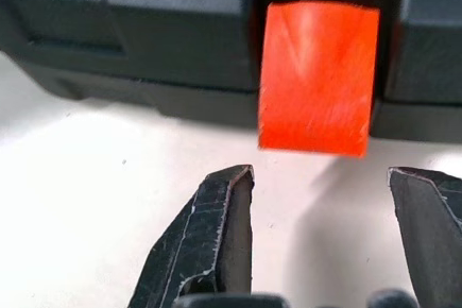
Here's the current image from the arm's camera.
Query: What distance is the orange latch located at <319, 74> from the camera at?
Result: 10.2cm.
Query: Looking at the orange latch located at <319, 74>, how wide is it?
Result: 2.8cm.
